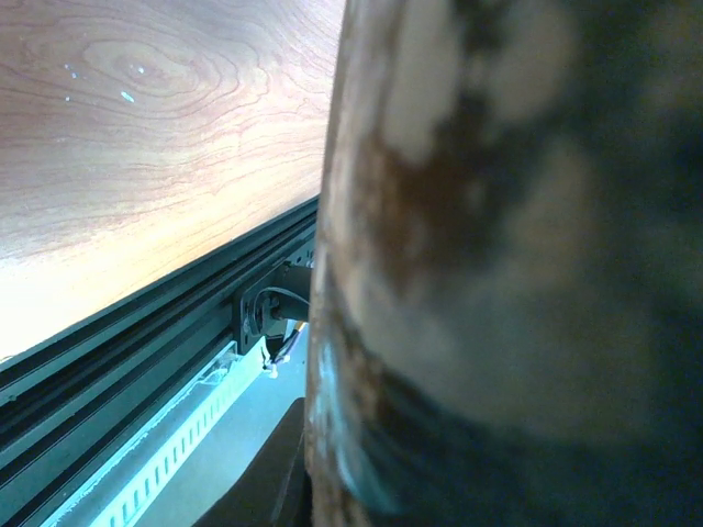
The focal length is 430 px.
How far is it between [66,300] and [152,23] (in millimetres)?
164

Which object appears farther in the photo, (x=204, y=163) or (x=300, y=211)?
(x=300, y=211)

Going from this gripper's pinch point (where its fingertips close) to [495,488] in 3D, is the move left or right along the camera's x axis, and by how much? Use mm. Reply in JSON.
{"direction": "right", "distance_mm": 17}

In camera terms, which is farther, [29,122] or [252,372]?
[252,372]

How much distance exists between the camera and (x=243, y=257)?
0.43m

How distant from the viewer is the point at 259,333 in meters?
0.46

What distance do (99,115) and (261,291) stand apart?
0.25 metres

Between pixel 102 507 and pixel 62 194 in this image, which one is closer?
pixel 62 194

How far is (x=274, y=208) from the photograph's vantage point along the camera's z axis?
0.47m

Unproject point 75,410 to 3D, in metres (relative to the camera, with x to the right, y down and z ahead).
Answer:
(-0.152, 0.081, 0.237)

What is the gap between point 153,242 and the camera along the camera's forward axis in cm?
28.3

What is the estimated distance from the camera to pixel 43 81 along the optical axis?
18.9 cm

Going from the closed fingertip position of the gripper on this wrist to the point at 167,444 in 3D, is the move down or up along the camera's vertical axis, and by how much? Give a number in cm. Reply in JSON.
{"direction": "down", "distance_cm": 10.5}

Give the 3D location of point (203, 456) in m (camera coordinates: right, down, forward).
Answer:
(-0.134, 0.178, 0.397)

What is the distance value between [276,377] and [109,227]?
355 millimetres

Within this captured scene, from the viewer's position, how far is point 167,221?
29.3 centimetres

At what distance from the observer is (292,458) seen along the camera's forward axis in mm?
69

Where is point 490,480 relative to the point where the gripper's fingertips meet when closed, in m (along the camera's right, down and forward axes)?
(0.016, -0.008, -0.043)

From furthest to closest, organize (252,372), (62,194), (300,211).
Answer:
(300,211) → (252,372) → (62,194)

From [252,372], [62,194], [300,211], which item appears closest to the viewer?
[62,194]

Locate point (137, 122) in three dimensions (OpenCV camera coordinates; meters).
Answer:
(-0.123, -0.083, 0.250)

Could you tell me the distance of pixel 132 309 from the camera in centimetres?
27.4

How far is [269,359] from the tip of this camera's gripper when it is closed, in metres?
0.44

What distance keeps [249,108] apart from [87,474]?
0.992 ft

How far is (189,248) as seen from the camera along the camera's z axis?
1.071 ft

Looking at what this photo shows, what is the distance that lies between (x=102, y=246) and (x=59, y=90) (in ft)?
0.27

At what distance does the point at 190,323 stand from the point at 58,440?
0.403 feet
